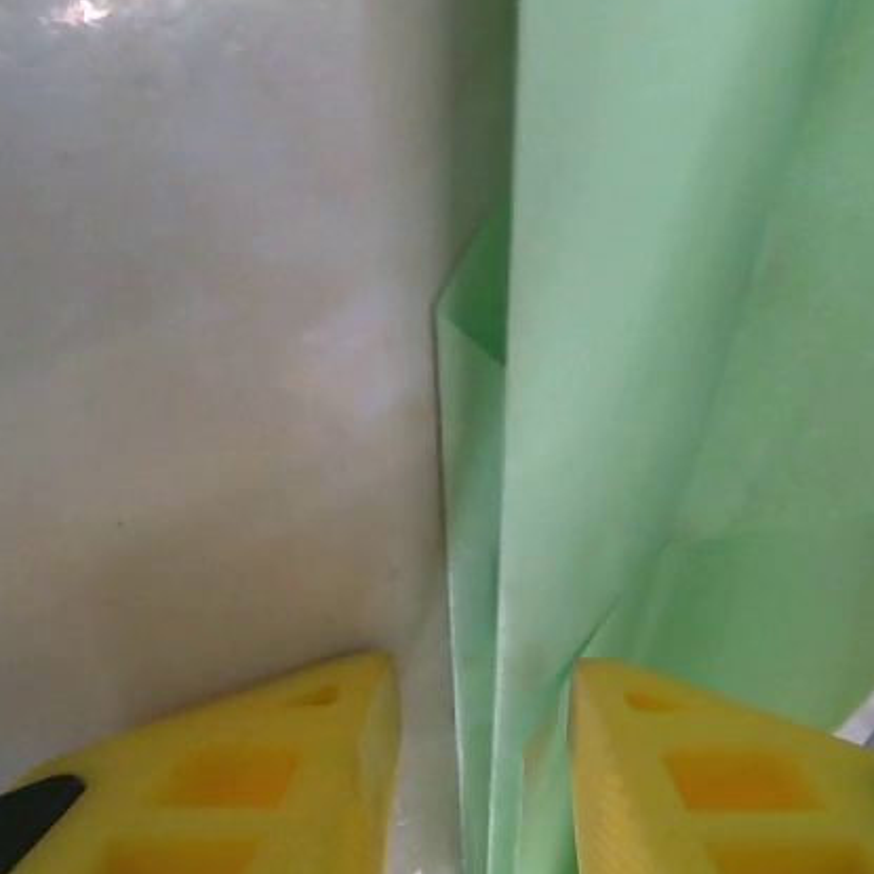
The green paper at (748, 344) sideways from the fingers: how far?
right 0.039 m
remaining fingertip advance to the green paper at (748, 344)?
0.043 m
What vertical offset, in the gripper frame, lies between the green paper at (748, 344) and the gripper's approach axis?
up 0.025 m
